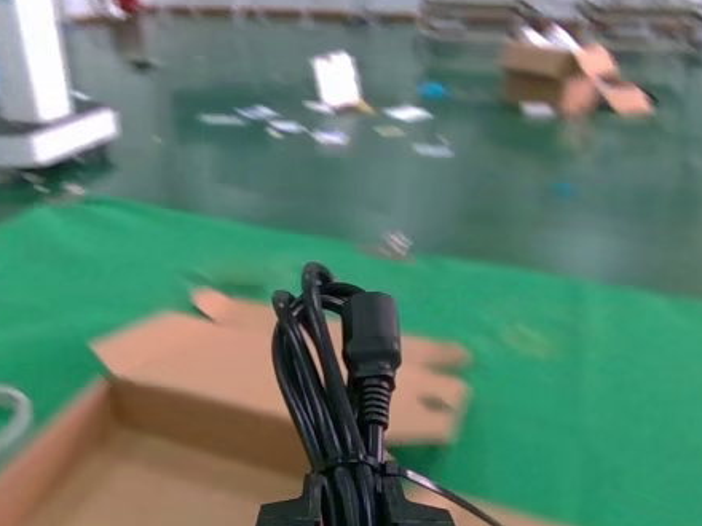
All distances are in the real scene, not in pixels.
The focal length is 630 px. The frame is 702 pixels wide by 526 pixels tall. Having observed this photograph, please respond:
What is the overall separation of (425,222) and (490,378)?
7.159ft

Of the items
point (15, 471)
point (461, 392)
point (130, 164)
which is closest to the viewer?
point (15, 471)

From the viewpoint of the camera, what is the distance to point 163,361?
552mm

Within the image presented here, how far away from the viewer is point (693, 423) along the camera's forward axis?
22.02 inches

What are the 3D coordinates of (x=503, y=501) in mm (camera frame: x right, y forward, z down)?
(115, 476, 180)

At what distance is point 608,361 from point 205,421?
401 mm

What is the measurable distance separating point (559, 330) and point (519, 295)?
7.7 centimetres

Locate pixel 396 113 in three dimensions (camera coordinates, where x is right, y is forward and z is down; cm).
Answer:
(30.4, 425.8, -100.9)

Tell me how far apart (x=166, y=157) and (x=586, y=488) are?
127.45 inches

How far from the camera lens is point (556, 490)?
48.8cm

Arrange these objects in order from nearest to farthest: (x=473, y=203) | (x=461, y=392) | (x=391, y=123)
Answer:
(x=461, y=392) → (x=473, y=203) → (x=391, y=123)

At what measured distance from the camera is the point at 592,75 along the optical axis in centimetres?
417.0

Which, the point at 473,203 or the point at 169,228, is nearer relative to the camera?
the point at 169,228

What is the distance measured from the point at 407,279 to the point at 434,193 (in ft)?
7.63

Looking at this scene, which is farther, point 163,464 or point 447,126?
point 447,126

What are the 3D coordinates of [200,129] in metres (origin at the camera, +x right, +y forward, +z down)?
(-0.942, 3.861, -0.832)

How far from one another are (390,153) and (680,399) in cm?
306.4

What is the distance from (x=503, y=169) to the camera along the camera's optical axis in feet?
11.04

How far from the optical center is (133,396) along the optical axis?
51.2 centimetres

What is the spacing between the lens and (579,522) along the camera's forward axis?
46.1 cm

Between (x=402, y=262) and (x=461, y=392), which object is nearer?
(x=461, y=392)

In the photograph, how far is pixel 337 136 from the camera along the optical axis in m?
3.81

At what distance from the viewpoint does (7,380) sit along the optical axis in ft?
1.90
